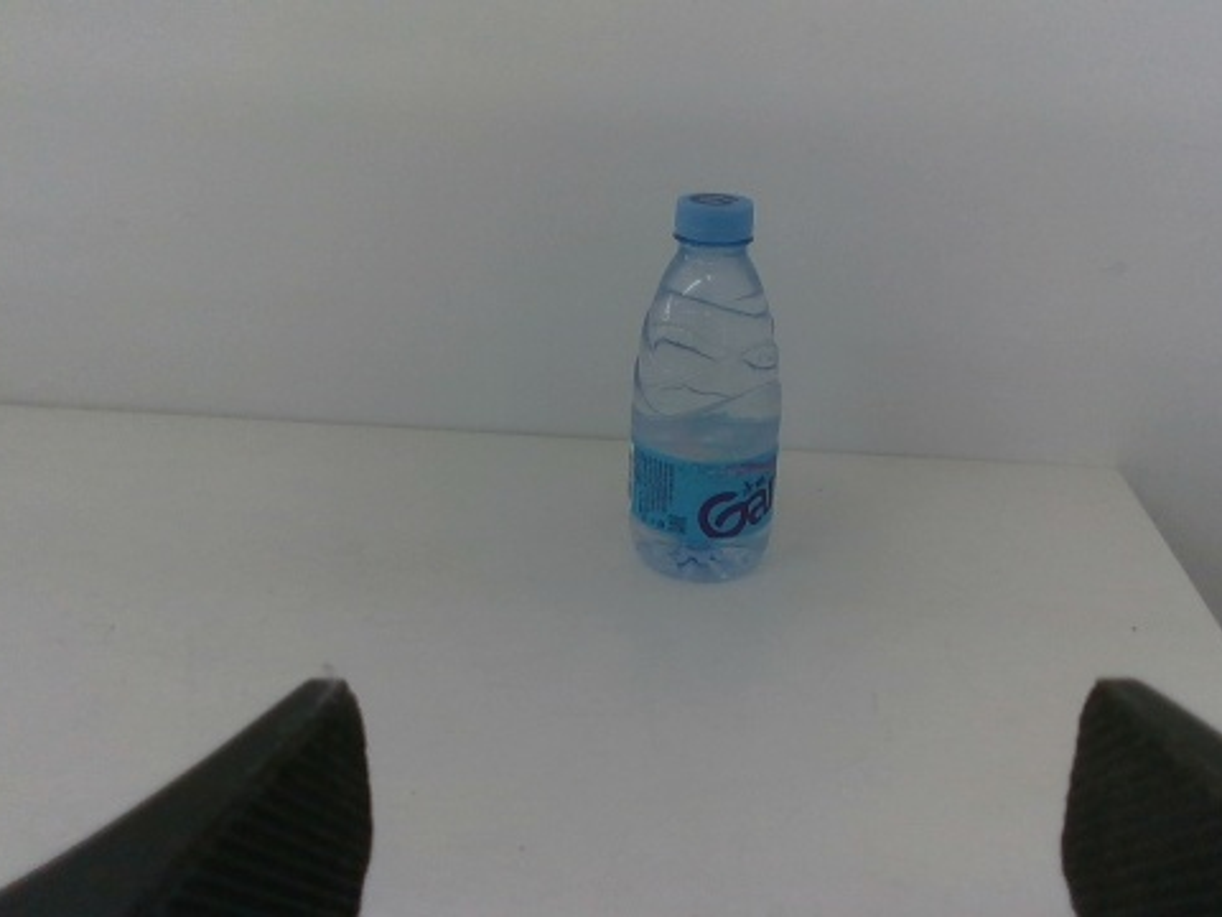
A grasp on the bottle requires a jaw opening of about six centimetres.
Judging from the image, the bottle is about seventeen centimetres long.
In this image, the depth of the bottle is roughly forty-eight centimetres.
